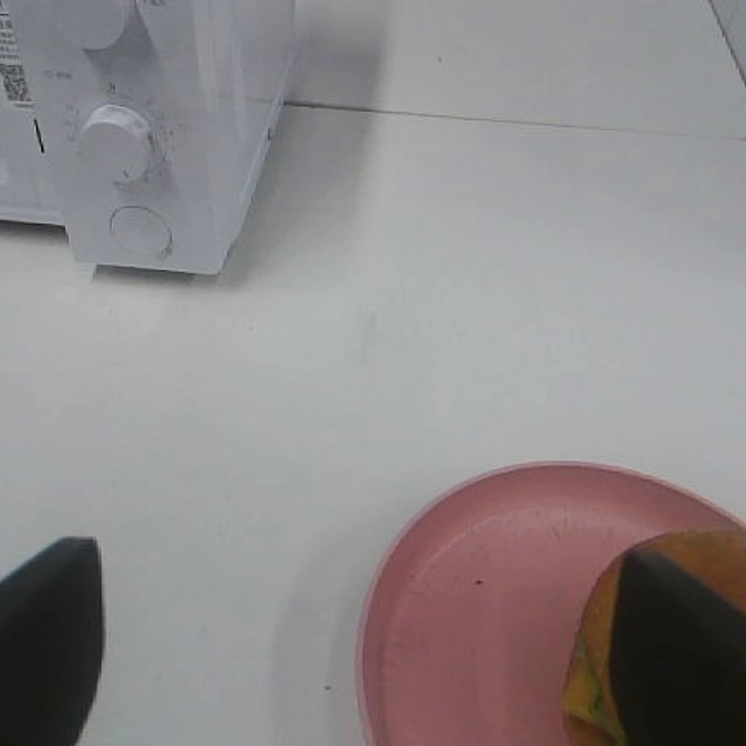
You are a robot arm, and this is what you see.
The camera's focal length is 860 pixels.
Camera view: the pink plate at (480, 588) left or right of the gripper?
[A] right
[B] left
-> A
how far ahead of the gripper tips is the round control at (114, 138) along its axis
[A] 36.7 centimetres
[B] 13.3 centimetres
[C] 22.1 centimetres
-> A
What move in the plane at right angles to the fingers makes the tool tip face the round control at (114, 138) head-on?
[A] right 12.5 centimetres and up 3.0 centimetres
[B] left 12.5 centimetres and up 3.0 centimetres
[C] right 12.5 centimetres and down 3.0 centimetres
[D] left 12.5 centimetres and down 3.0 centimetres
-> B
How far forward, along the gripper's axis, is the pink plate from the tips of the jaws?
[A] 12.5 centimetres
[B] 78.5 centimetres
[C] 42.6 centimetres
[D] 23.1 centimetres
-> D
